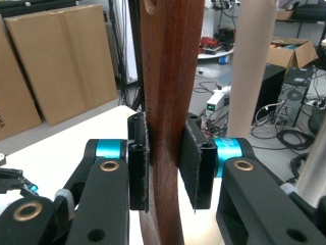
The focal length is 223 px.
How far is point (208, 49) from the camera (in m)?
2.77
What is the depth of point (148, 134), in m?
0.10
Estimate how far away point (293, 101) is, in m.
1.48
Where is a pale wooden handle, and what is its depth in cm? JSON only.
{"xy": [254, 61], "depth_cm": 12.3}
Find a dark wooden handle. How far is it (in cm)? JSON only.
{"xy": [170, 61], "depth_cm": 7.3}
